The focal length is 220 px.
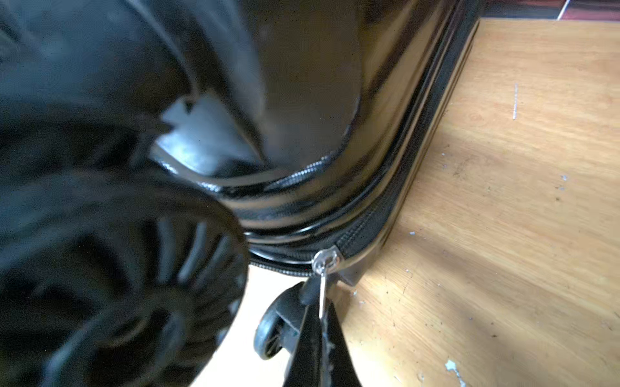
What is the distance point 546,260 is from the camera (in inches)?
6.36

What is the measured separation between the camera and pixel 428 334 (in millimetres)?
160

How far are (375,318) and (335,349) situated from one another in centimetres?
12.5

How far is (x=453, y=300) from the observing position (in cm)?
16.6

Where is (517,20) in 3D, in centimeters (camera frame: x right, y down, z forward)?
(28.2, -21.9, 29.4)

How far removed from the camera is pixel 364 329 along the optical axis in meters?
0.173

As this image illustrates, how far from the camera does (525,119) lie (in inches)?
8.71

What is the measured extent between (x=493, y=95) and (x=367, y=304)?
0.844ft

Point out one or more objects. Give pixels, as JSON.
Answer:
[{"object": "track", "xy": [369, 231]}]

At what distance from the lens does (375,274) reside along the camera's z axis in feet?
0.623

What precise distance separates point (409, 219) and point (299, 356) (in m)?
0.170

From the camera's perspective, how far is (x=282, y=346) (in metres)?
0.137

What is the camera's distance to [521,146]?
0.208 meters

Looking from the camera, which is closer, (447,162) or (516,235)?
(516,235)

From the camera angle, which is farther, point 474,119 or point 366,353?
point 474,119

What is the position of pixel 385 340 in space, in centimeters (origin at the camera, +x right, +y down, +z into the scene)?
(5.7, 10.6, 16.6)

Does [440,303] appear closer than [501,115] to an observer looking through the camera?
Yes

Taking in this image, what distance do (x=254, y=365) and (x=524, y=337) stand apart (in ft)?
0.659
